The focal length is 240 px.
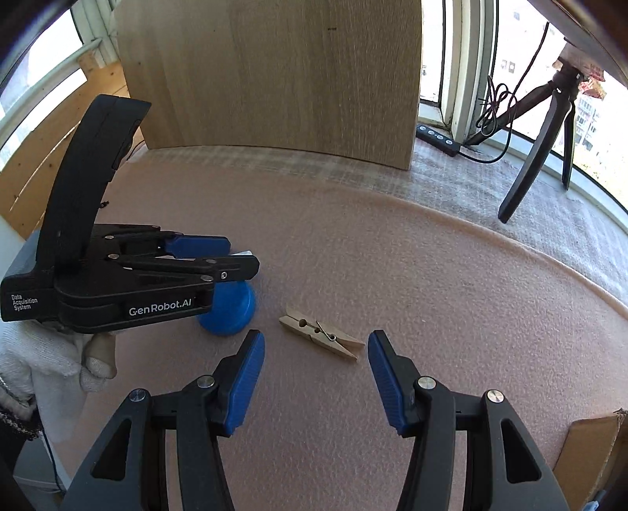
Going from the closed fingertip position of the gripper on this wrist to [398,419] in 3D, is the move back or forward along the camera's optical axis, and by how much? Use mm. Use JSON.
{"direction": "back", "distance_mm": 63}

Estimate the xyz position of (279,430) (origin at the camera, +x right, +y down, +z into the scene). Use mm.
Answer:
(-24, 105, 136)

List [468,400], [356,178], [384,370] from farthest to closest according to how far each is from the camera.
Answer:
1. [356,178]
2. [384,370]
3. [468,400]

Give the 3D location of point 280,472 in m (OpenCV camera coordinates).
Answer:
(-0.023, 0.133, 0.121)

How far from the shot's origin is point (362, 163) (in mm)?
247

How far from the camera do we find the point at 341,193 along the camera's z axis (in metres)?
0.23

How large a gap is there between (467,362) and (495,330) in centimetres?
3.5

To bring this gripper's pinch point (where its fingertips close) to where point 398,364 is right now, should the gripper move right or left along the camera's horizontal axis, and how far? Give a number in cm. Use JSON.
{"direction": "right", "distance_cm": 3.2}

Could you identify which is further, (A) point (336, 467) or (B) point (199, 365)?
(B) point (199, 365)

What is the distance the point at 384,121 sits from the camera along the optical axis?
20.0cm

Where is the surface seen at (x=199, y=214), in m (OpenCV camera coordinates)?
(-0.132, -0.067, 0.249)

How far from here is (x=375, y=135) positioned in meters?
0.22

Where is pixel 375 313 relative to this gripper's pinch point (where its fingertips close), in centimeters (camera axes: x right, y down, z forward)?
(4.2, -0.9, 3.6)

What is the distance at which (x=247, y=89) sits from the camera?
22.8cm

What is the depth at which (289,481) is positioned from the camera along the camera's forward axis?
117 millimetres

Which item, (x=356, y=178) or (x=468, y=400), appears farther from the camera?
(x=356, y=178)

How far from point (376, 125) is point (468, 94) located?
13.6 cm

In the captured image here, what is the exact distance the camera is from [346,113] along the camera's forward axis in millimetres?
212

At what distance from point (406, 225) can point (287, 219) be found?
107 mm

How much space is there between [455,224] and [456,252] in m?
0.03

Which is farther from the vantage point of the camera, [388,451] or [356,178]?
[356,178]

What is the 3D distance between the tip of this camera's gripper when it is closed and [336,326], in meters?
0.04

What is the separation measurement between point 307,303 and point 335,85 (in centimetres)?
21.2

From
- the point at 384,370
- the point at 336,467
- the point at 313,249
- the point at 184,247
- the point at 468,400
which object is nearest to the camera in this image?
the point at 468,400

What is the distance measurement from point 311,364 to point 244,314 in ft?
0.19

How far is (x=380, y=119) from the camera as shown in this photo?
0.657 feet

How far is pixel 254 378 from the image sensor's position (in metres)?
0.10
